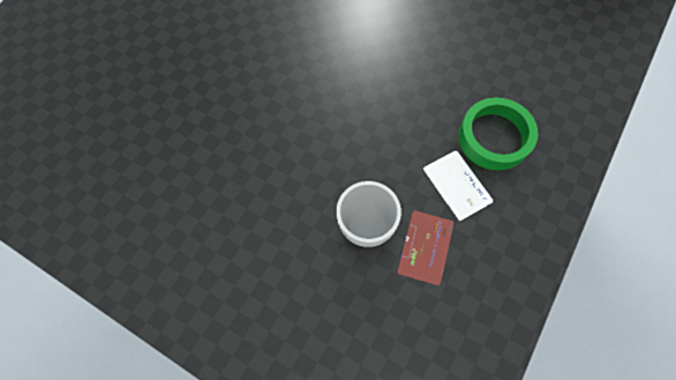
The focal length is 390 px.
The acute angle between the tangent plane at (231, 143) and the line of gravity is 90°.
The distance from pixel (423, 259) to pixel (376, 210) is 0.086 meters.
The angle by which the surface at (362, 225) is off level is 0°.
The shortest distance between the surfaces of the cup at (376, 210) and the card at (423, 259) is 0.024 meters.
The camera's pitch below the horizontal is 68°.
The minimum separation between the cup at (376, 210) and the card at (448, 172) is 0.074 meters.
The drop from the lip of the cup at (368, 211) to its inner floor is 0.052 meters.
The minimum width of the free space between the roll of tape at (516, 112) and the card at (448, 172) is 0.008 meters.
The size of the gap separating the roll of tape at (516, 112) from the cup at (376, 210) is 0.133 meters.
